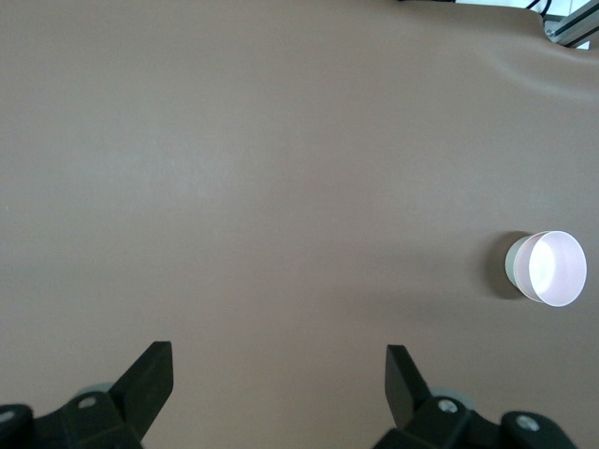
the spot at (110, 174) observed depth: 601 mm.
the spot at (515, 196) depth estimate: 623 mm.
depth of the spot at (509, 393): 642 mm.
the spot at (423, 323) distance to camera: 631 mm.
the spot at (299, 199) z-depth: 612 mm.
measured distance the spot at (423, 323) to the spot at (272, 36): 550 mm.
